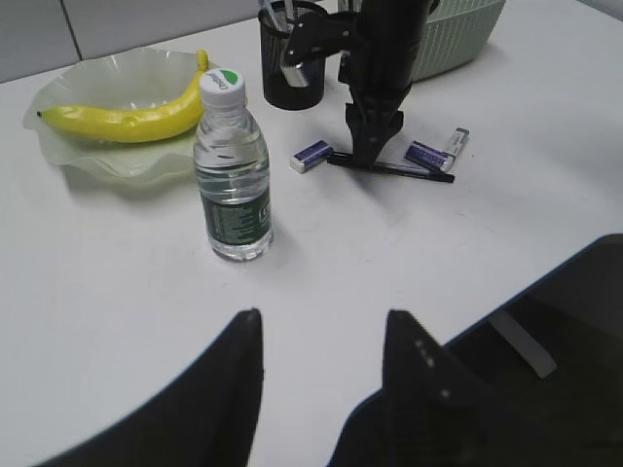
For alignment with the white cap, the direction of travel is left.
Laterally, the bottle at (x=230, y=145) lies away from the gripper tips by 2.5 inches left.
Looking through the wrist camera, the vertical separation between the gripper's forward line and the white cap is 1.7 inches up.
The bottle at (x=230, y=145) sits 13.7 inches from the camera.
